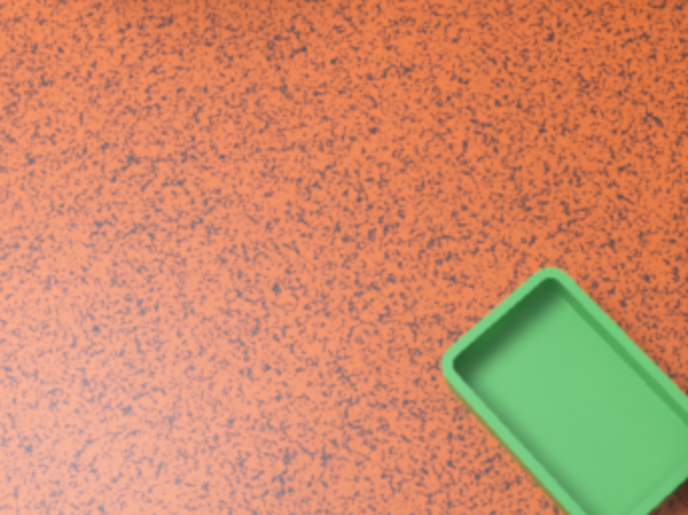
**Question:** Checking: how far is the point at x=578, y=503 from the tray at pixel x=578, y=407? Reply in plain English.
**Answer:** Roughly 45 millimeters.

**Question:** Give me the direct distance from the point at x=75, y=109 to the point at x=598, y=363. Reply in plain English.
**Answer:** Straight line: 302 millimeters.

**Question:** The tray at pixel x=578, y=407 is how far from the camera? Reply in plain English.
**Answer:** Maybe 624 millimeters.

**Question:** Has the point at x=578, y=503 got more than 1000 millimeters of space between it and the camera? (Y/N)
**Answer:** N

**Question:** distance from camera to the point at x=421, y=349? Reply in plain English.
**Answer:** About 648 millimeters.

